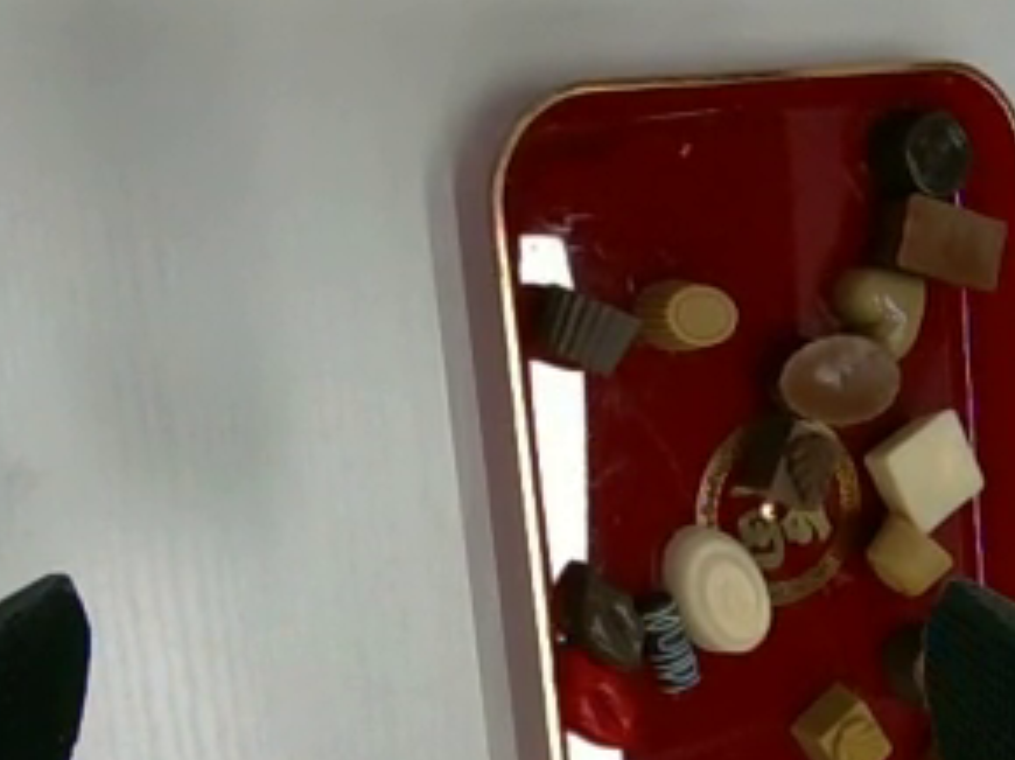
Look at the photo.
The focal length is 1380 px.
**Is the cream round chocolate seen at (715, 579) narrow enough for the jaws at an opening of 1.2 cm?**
Nope.

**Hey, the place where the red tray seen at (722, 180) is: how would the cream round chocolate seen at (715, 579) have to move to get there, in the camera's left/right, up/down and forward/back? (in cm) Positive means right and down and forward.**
[0.2, -10.9, 0.1]

